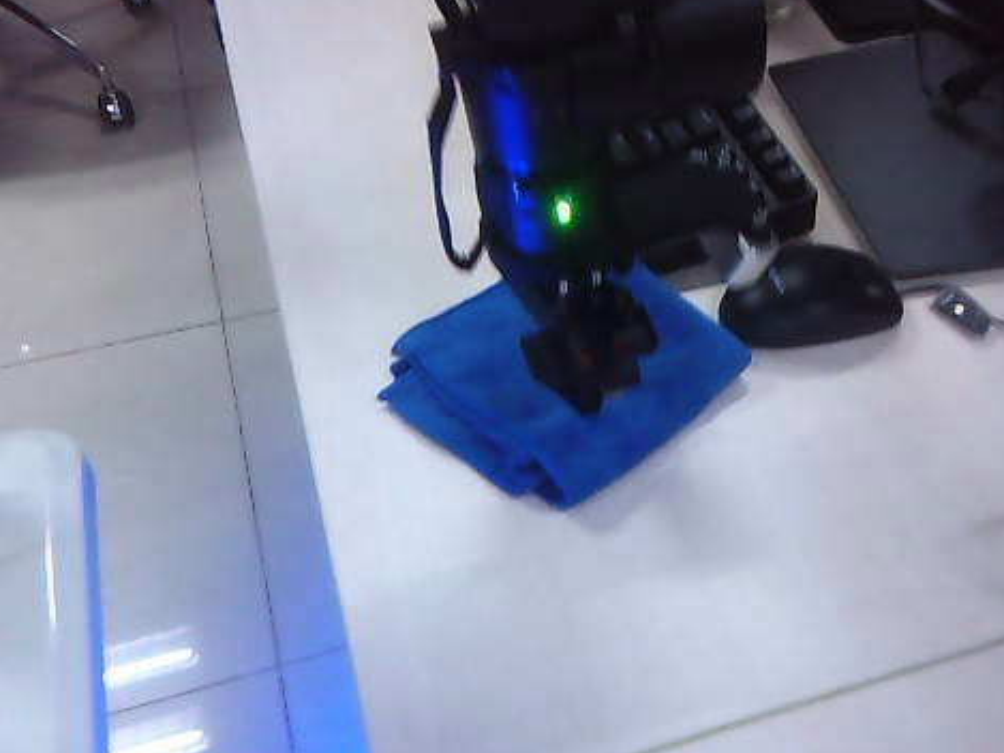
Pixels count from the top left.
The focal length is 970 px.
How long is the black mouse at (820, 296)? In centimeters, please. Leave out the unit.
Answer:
10.5
